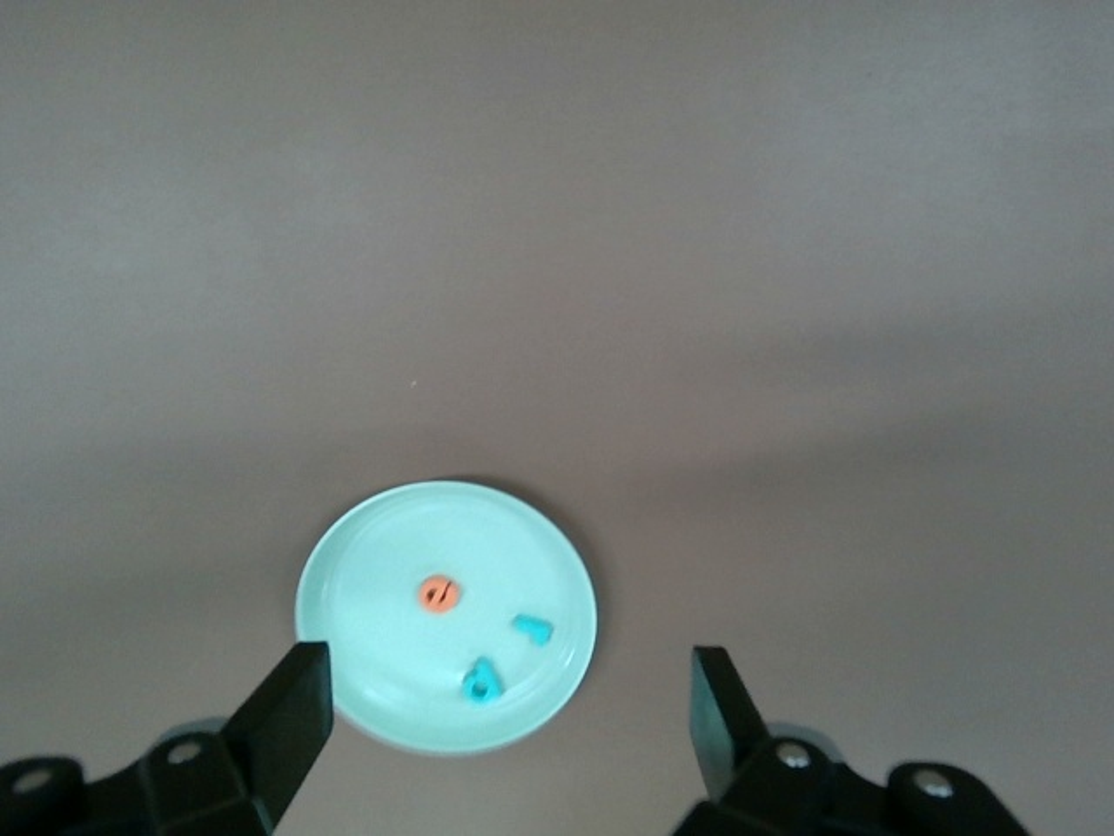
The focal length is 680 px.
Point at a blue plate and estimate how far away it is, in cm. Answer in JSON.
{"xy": [449, 601], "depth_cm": 45.6}
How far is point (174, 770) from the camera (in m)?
0.103
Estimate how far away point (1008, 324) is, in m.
0.426
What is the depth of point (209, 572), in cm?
45.8
